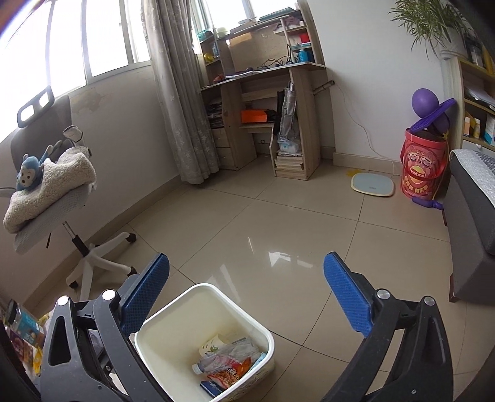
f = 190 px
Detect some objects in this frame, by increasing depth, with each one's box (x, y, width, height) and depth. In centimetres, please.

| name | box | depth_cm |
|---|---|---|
| white trash bin | [135, 283, 140, 119] | 32.1 |
| clear plastic bottle | [192, 337, 68, 37] | 35.8 |
| white bathroom scale | [351, 173, 43, 24] | 94.9 |
| wooden desk | [201, 62, 125, 118] | 144.7 |

